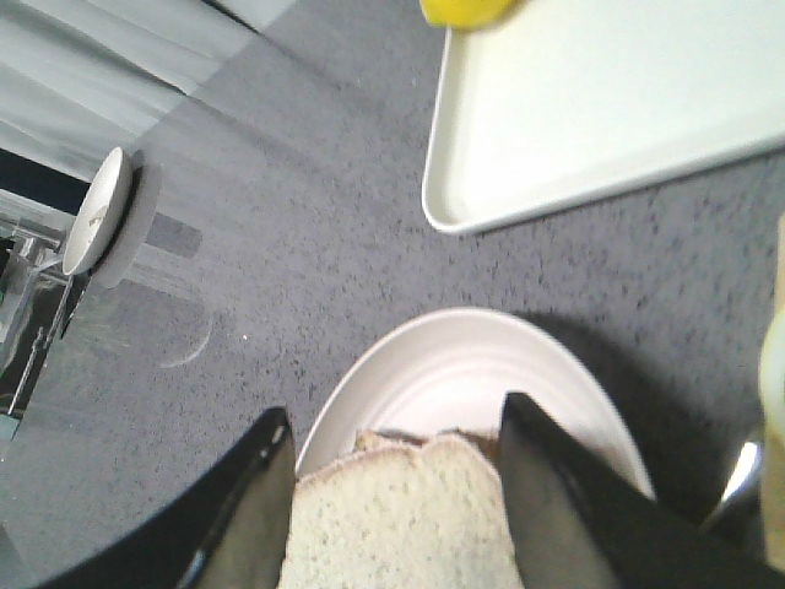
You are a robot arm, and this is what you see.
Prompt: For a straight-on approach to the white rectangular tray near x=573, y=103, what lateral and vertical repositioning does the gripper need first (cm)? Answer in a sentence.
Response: The gripper is lined up with the white rectangular tray once it moves 7.8cm right and 5.0cm up.

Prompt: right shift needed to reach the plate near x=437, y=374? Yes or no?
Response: yes

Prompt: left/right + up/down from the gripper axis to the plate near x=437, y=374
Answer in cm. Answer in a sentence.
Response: The sideways and vertical offset from the gripper's axis to the plate near x=437, y=374 is 1.7cm right and 5.9cm down.

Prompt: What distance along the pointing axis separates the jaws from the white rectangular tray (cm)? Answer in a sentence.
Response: The forward offset of the white rectangular tray from the gripper's fingertips along the gripper's axis is 18.2cm.

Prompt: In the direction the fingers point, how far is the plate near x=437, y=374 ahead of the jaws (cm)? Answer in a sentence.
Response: Depth-wise, along the approach, the plate near x=437, y=374 lies in front of the fingers by 13.2cm.

